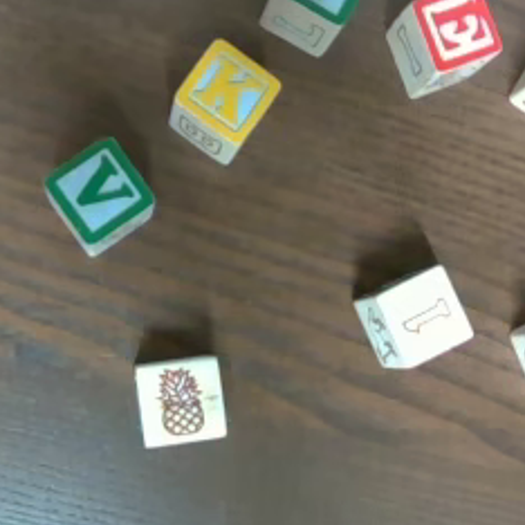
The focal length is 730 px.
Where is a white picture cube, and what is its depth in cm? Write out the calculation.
Pixel: (411, 315)
Opposite edges: (397, 283), (431, 356)
Apparent size = sqrt((431 - 397)^2 + (356 - 283)^2) = 81 px
True size ≈ 3.1 cm
Depth = focal length * true size / apparent size = 730 * 3.1 / 81 = 27.9 cm
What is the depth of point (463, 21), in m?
0.279
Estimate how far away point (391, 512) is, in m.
0.301
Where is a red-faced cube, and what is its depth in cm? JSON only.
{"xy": [445, 41], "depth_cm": 27.9}
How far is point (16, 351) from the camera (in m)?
0.288
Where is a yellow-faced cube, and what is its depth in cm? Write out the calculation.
Pixel: (227, 95)
Opposite edges: (192, 143), (251, 61)
Apparent size = sqrt((251 - 192)^2 + (143 - 61)^2) = 101 px
True size ≈ 3.8 cm
Depth = focal length * true size / apparent size = 730 * 3.8 / 101 = 27.5 cm
